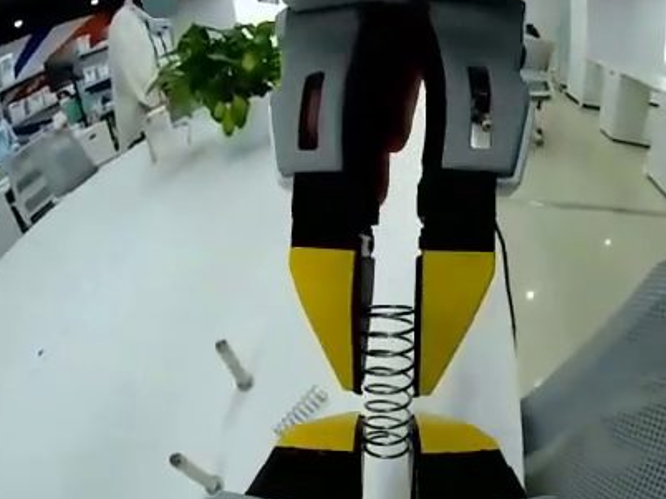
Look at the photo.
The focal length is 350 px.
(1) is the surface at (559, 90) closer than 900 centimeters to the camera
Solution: yes
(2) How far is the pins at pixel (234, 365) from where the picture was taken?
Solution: It's roughly 28 centimeters from the lens.
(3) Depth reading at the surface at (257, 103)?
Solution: That's 76 centimeters.
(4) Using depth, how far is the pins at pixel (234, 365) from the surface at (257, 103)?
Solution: Around 66 centimeters, point to point.
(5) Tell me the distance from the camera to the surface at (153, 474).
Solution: Looks like 23 centimeters.
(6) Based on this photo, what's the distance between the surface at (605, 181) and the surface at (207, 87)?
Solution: The distance is about 260 centimeters.
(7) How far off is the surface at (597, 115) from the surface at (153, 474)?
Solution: approx 481 centimeters
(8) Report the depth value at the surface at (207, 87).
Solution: Close to 67 centimeters.
